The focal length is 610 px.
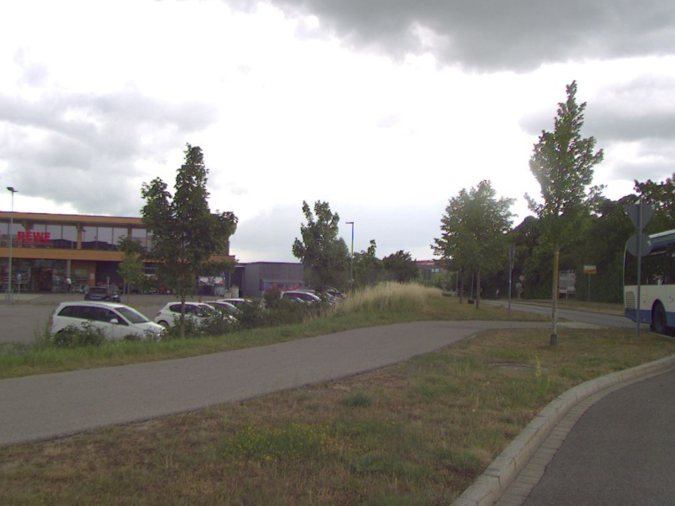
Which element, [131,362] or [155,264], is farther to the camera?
[155,264]

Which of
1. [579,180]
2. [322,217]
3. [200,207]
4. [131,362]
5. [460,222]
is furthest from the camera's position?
[322,217]

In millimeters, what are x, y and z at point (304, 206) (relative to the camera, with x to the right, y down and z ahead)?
(-1816, -2380, 32452)

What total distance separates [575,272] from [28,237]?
57.5 meters

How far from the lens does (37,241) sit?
56863mm

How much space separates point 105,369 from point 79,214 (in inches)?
2397

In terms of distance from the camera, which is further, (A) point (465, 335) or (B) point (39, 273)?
(B) point (39, 273)

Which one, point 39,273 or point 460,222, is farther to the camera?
point 39,273

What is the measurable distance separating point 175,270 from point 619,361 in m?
11.6

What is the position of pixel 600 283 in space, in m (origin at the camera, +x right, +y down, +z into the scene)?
(24.59, 2.77, 59.24)

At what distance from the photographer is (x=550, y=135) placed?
13.0 metres

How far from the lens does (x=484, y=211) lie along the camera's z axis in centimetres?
2896

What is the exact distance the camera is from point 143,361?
9.19 meters

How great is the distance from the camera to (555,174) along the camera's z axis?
1251 cm

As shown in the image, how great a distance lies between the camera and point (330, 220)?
1279 inches

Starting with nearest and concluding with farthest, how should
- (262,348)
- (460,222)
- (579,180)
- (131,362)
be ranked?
(131,362) → (262,348) → (579,180) → (460,222)

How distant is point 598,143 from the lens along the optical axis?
41.9 feet

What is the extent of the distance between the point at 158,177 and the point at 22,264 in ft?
170

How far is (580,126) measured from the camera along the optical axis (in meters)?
13.0

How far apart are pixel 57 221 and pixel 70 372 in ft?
210

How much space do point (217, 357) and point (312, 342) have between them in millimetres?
2913

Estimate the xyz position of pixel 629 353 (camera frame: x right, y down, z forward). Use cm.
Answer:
(534, 180, 1162)

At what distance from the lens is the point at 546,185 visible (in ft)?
42.0
